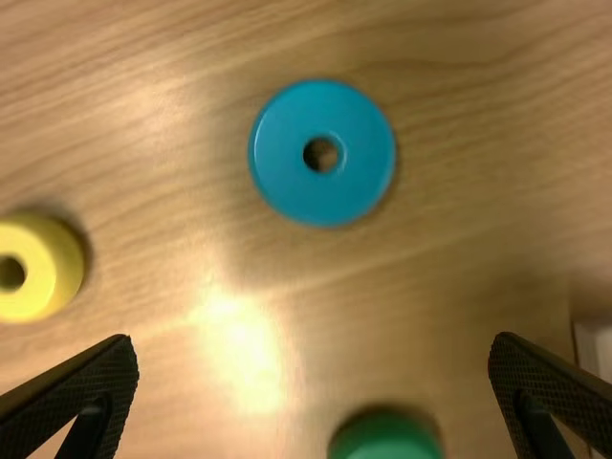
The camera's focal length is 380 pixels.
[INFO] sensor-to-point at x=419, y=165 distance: 0.172 meters
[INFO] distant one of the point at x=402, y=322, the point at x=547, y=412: the point at x=402, y=322
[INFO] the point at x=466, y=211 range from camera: 0.175 meters
